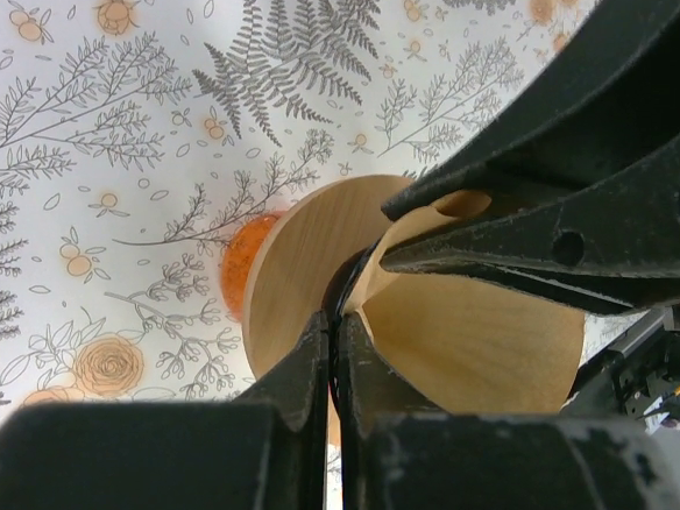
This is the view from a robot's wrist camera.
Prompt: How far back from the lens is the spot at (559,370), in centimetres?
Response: 16.3 cm

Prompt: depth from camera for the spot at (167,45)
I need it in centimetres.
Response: 28.0 cm

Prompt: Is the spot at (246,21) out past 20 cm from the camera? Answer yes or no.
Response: Yes

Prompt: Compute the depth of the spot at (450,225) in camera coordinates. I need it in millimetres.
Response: 140 mm

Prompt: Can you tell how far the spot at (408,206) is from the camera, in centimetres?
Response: 14.9 cm

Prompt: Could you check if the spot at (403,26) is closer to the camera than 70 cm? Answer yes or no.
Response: Yes

